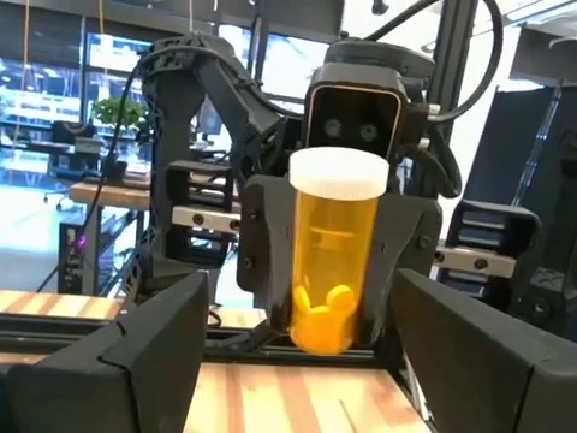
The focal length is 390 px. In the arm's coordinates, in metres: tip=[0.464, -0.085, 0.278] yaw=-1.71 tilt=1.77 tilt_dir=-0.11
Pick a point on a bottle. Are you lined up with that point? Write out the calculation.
Bottle: at (335, 259)
Going straight down, the gripper lands at: (300, 288)
Gap right in the picture ≈ 0.008 m
Gap up in the picture ≈ -0.001 m
Picture right, in the arm's axes = (cos(yaw), sin(yaw)) = (cos(-1.71), sin(-1.71)) = (-0.139, -0.990)
Picture up, in the arm's axes = (-sin(yaw), cos(yaw)) = (0.990, -0.139)
Move = gap right × picture right + gap up × picture up = 0.008 × (-0.139, -0.990) + (-0.001) × (0.990, -0.139) = (-0.002, -0.008) m
New position = tip + move = (0.464, -0.085) + (-0.002, -0.008) = (0.462, -0.093) m
Length of the move = √((-0.002)² + (-0.008)²) = 0.008 m
Lined up (within 0.02 m)? 0.008 < 0.02, so yes
